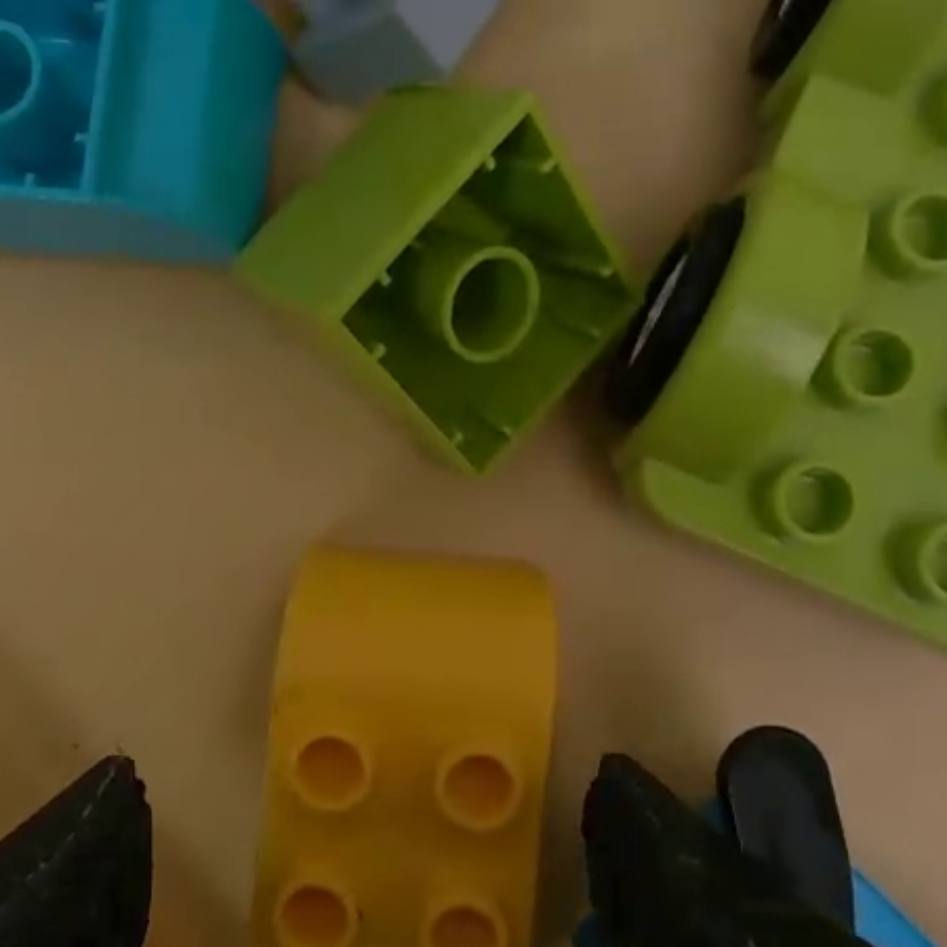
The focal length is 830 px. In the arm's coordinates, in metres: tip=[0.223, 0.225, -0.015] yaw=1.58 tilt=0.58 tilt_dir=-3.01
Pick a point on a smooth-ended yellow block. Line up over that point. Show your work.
Smooth-ended yellow block: pixel (413, 676)
Spot straight below the gripper: (360, 804)
Offset right in the picture ≈ 0.006 m
Offset up in the picture ≈ 0.015 m
Picture right, in the arm's axes = (cos(yaw), sin(yaw)) = (cos(1.58), sin(1.58)) = (-0.009, 1.000)
Picture up, in the arm's axes = (-sin(yaw), cos(yaw)) = (-1.000, -0.009)
Move = offset right · picture right + offset up · picture up = 0.006 · (-0.009, 1.000) + 0.015 · (-1.000, -0.009) = (-0.015, 0.006) m
New position = tip + move = (0.223, 0.225) + (-0.015, 0.006) = (0.208, 0.231) m
Length of the move = √((-0.015)² + 0.006²) = 0.016 m
Lined up before moving (within 0.02 m)? 0.016 < 0.02, so yes
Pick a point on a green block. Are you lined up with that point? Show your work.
Green block: pixel (455, 278)
Spot straight below the gripper: (360, 804)
Offset right in the picture ≈ 0.012 m
Offset up in the picture ≈ 0.059 m
Picture right, in the arm's axes = (cos(yaw), sin(yaw)) = (cos(1.58), sin(1.58)) = (-0.009, 1.000)
Picture up, in the arm's axes = (-sin(yaw), cos(yaw)) = (-1.000, -0.009)
Move = offset right · picture right + offset up · picture up = 0.012 · (-0.009, 1.000) + 0.059 · (-1.000, -0.009) = (-0.059, 0.011) m
New position = tip + move = (0.223, 0.225) + (-0.059, 0.011) = (0.164, 0.236) m
Length of the move = √((-0.059)² + 0.011²) = 0.060 m
Lined up (within 0.02 m)? 0.060 ≥ 0.02, so no
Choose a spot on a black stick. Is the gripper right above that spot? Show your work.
Black stick: pixel (786, 817)
Spot straight below the gripper: (360, 804)
Offset right in the picture ≈ 0.045 m
Offset up in the picture ≈ 0.001 m
Picture right, in the arm's axes = (cos(yaw), sin(yaw)) = (cos(1.58), sin(1.58)) = (-0.009, 1.000)
Picture up, in the arm's axes = (-sin(yaw), cos(yaw)) = (-1.000, -0.009)
Move = offset right · picture right + offset up · picture up = 0.045 · (-0.009, 1.000) + 0.001 · (-1.000, -0.009) = (-0.001, 0.045) m
New position = tip + move = (0.223, 0.225) + (-0.001, 0.045) = (0.222, 0.270) m
Length of the move = √((-0.001)² + 0.045²) = 0.045 m
Lined up (within 0.02 m)? 0.045 ≥ 0.02, so no
